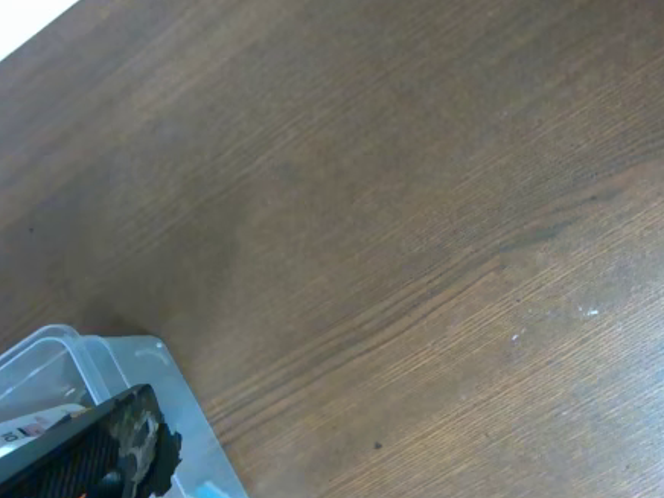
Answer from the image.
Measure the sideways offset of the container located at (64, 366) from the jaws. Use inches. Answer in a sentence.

For the fingers to line up with the container located at (64, 366), the hand should shift 9 in to the left.

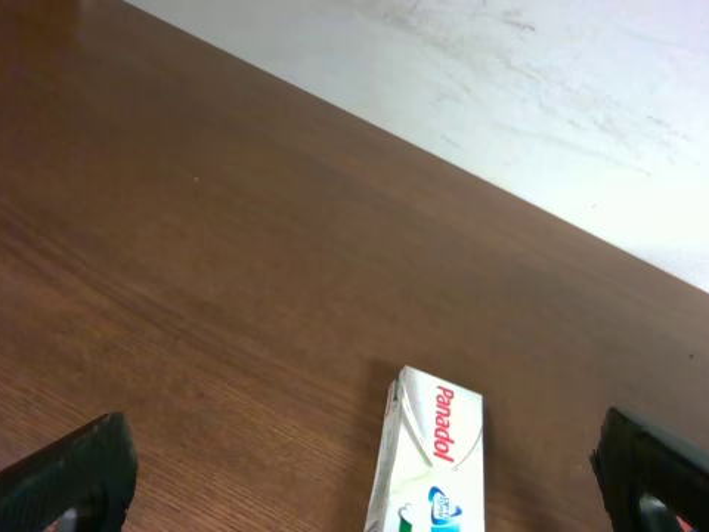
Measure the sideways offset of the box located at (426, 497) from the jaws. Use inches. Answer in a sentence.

For the fingers to line up with the box located at (426, 497), the hand should shift 1 in to the right.

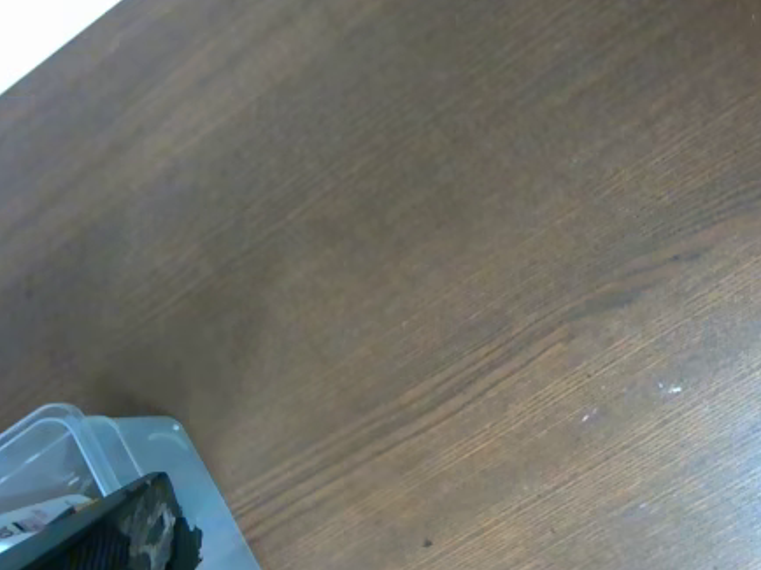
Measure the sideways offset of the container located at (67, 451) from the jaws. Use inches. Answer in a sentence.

For the fingers to line up with the container, the hand should shift 9 in to the left.

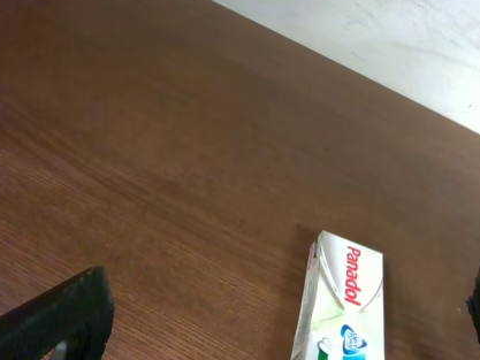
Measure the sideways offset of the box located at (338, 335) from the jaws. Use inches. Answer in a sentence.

For the fingers to line up with the box located at (338, 335), the hand should shift 1 in to the right.

